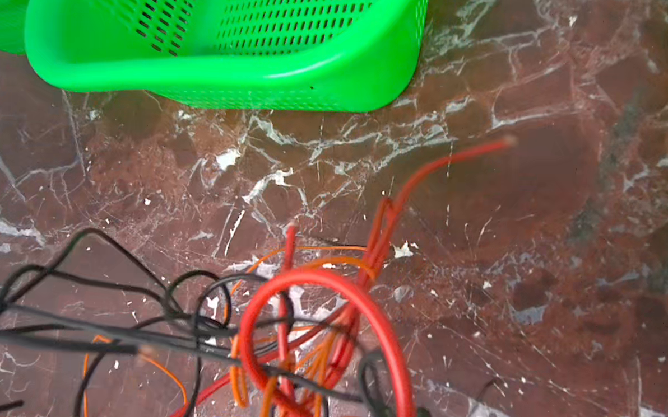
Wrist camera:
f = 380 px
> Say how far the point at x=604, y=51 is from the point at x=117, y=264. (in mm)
368 millimetres
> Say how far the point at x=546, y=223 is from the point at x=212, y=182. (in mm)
236 millimetres
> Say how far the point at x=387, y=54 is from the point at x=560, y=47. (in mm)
109 millimetres
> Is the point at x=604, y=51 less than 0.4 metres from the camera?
yes
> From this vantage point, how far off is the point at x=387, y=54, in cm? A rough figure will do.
19 centimetres
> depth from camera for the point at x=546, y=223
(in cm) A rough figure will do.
19 centimetres
